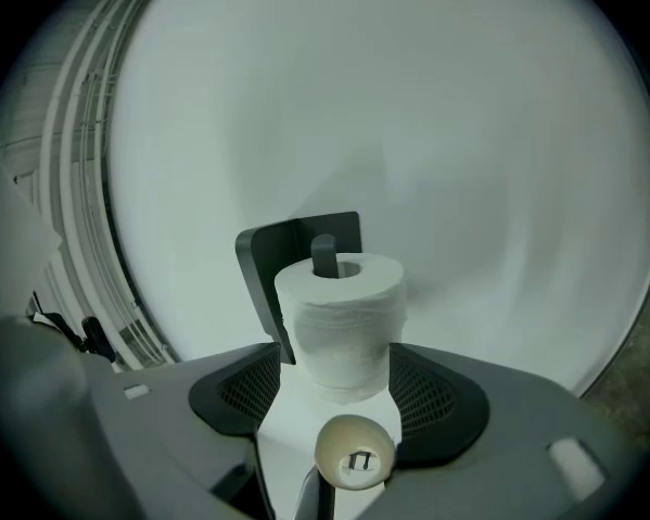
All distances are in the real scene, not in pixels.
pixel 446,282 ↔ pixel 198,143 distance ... 13.7 inches
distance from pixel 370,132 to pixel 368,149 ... 0.6 inches
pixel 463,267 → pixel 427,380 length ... 6.2 inches
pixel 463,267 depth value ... 5.9 inches
